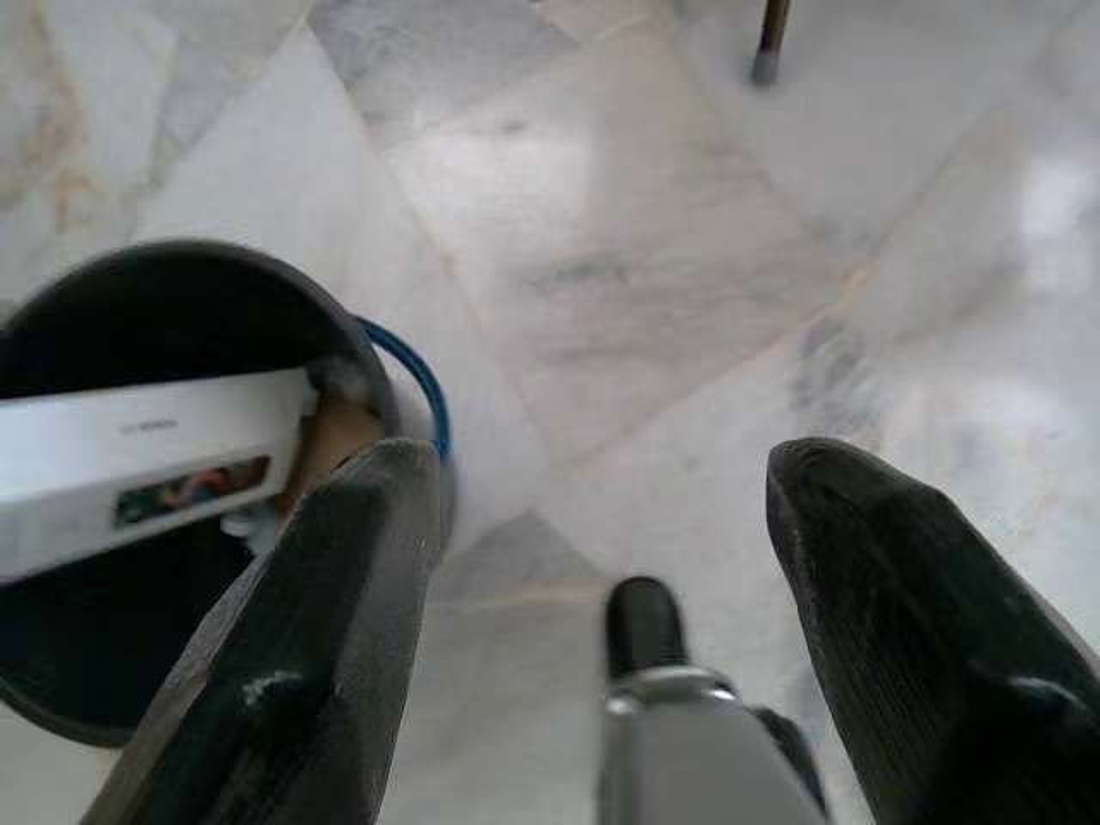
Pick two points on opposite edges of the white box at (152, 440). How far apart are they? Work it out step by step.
True size: about 11.1 cm
Edge pixels: (147, 386), (162, 531)
Size in the image = sqrt((162 - 147)^2 + (531 - 386)^2) = 146 px
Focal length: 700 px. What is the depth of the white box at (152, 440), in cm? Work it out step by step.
Depth = focal length * true size / size in the image = 700 * 11.1 / 146 = 53.2 cm
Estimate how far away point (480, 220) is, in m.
0.711
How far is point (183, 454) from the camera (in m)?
0.510
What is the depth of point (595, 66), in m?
0.725
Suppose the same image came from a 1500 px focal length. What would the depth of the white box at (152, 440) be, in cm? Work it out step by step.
Depth = focal length * true size / size in the image = 1500 * 11.1 / 146 = 114.0 cm
